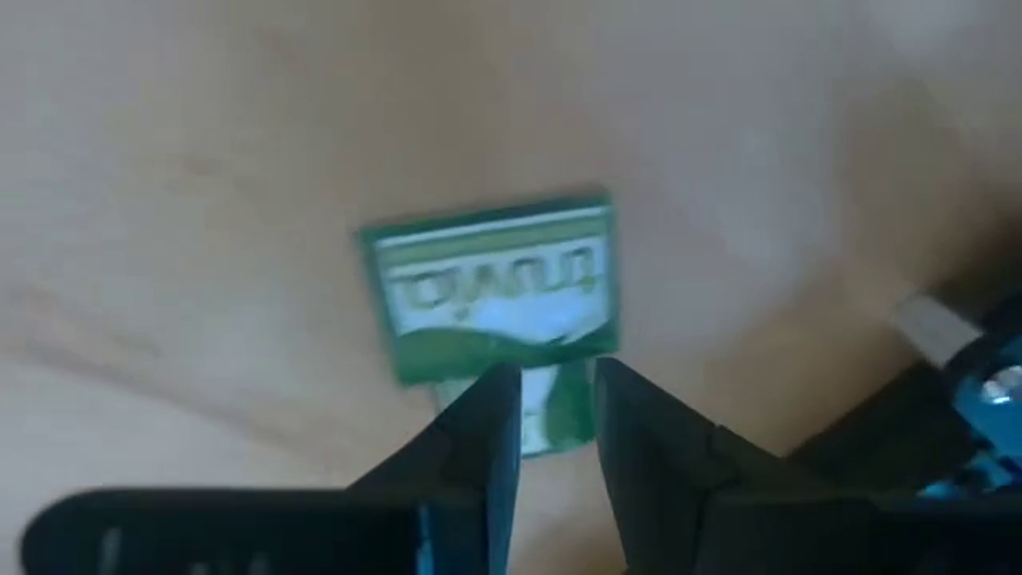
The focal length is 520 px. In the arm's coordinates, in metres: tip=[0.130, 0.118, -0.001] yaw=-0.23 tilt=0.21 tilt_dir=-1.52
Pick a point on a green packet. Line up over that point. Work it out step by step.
Green packet: at (495, 280)
Spot straight below the gripper: (557, 351)
Gap right in the picture ≈ -0.014 m
Gap up in the picture ≈ 0.018 m
Picture right, in the arm's axes = (cos(yaw), sin(yaw)) = (cos(-0.23), sin(-0.23)) = (0.974, -0.228)
Picture up, in the arm's axes = (-sin(yaw), cos(yaw)) = (0.228, 0.974)
Move = gap right × picture right + gap up × picture up = -0.014 × (0.974, -0.228) + 0.018 × (0.228, 0.974) = (-0.010, 0.021) m
Goal = tip + move = (0.130, 0.118) + (-0.010, 0.021) = (0.120, 0.139) m
Distance to move = √((-0.010)² + 0.021²) = 0.023 m
Already lined up (within 0.02 m)? 0.023 ≥ 0.02, so no
